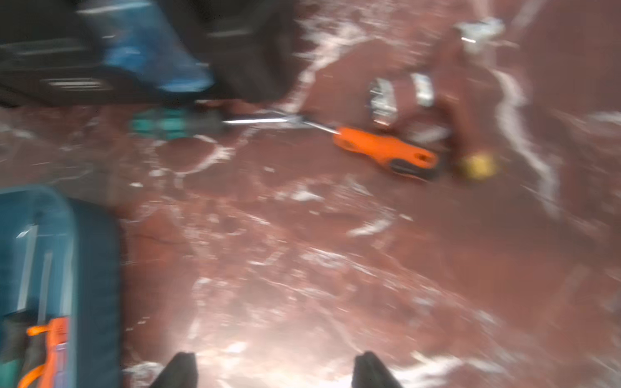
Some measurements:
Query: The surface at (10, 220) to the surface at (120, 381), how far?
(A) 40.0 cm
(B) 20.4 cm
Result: (B)
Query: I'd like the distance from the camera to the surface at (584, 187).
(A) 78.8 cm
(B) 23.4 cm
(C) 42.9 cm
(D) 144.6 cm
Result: (B)
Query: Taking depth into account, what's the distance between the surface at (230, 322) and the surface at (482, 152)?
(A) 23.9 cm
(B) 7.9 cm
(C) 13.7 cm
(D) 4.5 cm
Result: (A)
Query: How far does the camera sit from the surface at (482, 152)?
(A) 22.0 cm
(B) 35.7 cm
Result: (A)
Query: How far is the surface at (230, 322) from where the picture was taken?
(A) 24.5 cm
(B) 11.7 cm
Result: (A)
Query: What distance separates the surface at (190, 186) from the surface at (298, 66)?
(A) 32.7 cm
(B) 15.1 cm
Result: (B)
